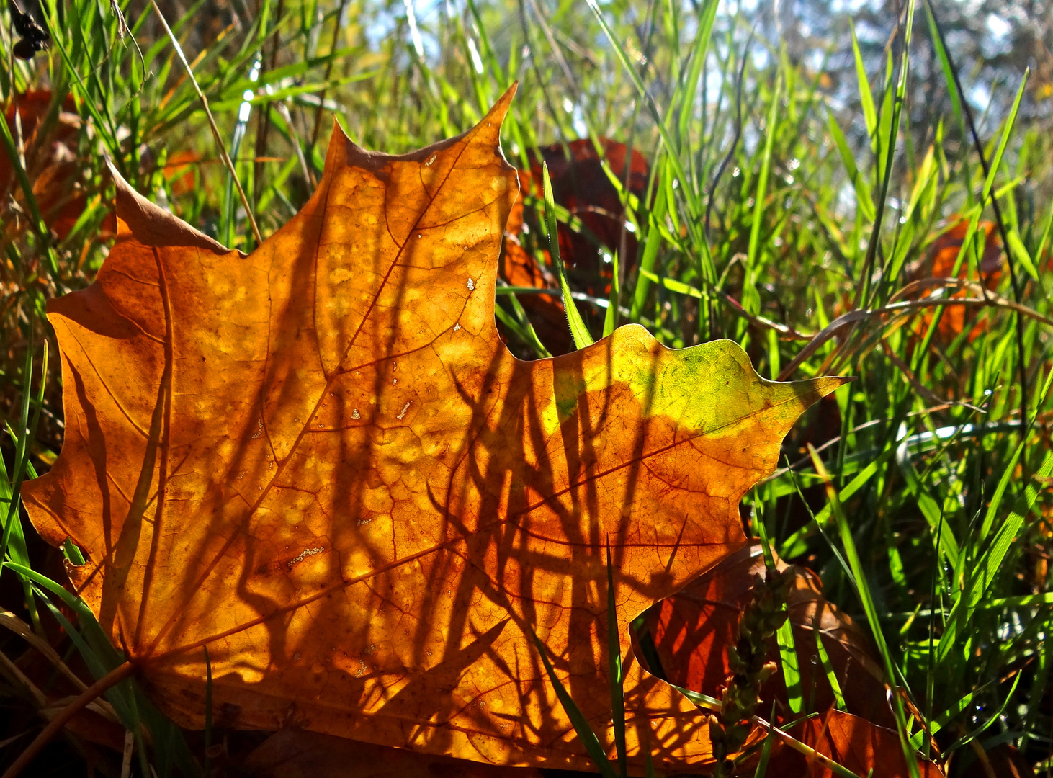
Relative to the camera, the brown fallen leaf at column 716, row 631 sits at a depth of 0.18 m.
